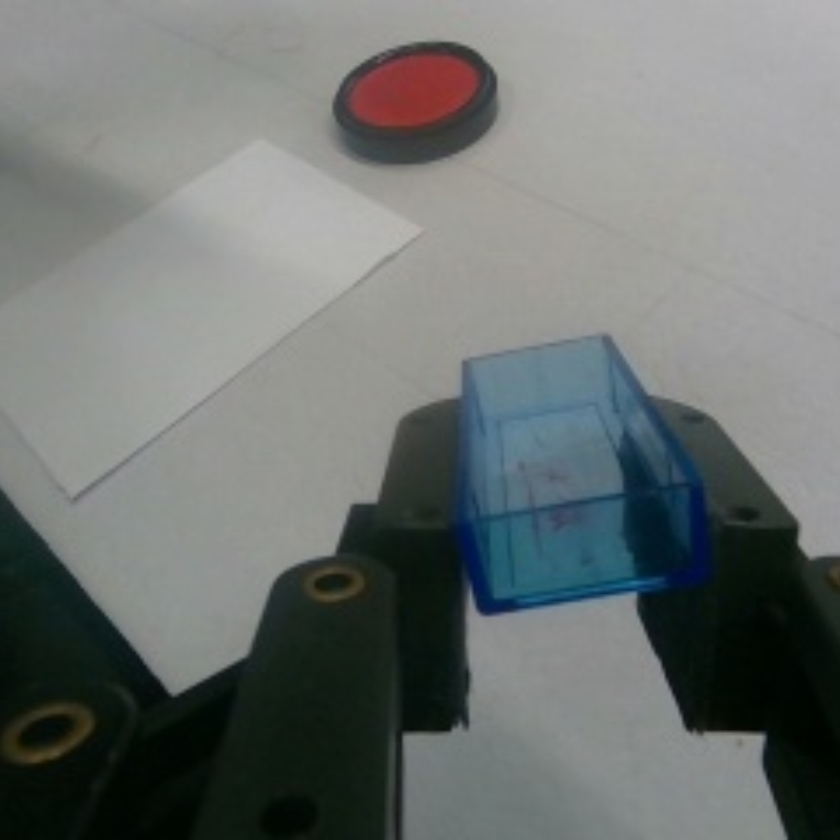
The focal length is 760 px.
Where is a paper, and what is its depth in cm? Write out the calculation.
Pixel: (110, 348)
Opposite edges: (12, 419), (326, 179)
Size in the image = sqrt((326 - 12)^2 + (419 - 179)^2) = 395 px
True size ≈ 14.5 cm
Depth = focal length * true size / size in the image = 760 * 14.5 / 395 = 27.9 cm
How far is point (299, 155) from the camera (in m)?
0.319
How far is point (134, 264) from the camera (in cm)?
29.1
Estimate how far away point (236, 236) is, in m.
0.293
